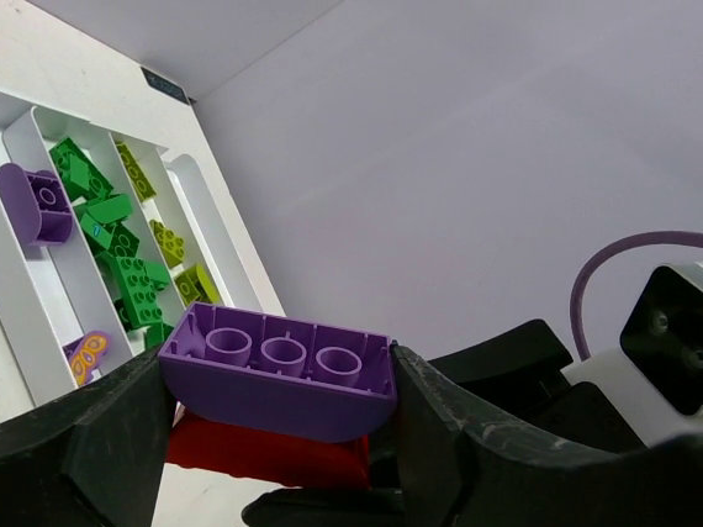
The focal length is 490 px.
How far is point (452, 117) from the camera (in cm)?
72.8
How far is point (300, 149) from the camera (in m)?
0.81
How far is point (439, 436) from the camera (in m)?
0.09
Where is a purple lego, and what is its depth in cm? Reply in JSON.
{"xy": [274, 393], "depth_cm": 12.6}
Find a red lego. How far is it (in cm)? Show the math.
Location: (265, 451)
Opposite edges: (170, 438), (367, 467)
Apparent span = sqrt((367 - 170)**2 + (467 - 438)**2) = 199 px
Real span ~ 5.7 cm
Depth = focal length * real span / apparent span = 490 * 5.7 / 199 = 14.0 cm
